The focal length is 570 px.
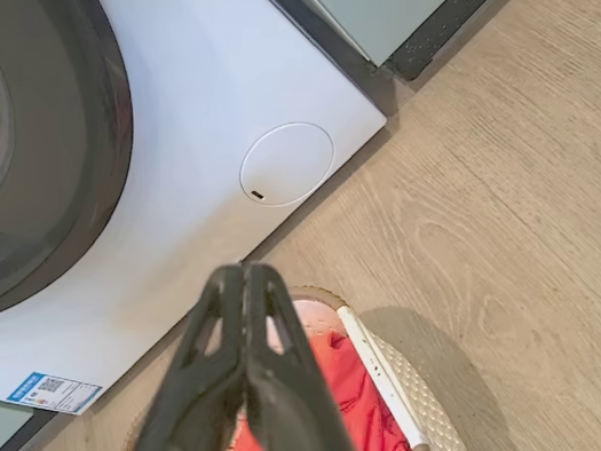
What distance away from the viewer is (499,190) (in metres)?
0.567

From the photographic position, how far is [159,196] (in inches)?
23.10

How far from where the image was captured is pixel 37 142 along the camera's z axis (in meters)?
0.473

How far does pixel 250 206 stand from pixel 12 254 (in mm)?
259

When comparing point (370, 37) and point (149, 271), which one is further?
point (149, 271)

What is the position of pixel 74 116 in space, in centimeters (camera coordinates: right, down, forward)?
(-19.2, -9.3, 45.7)

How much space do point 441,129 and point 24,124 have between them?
1.414 ft

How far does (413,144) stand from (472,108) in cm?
7.3

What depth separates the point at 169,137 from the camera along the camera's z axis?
0.542 meters

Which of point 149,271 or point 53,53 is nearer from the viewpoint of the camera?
point 53,53

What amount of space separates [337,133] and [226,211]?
0.500ft

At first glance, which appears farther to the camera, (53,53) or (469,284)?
(469,284)

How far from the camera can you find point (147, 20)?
1.501ft

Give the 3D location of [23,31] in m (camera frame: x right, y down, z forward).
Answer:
(-0.211, -0.148, 0.399)

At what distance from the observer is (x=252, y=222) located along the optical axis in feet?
2.198

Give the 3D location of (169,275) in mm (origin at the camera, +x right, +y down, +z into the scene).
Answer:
(-160, 60, 677)

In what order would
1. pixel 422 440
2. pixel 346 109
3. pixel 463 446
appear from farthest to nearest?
pixel 346 109 > pixel 463 446 > pixel 422 440

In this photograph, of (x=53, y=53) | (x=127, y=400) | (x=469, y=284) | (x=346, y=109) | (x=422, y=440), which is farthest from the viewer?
(x=127, y=400)

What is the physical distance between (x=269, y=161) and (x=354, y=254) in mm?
141

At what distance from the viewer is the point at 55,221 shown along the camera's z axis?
520mm

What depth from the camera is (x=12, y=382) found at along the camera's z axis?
70.0cm

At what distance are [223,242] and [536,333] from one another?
344 mm

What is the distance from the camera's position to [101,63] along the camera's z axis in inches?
16.84
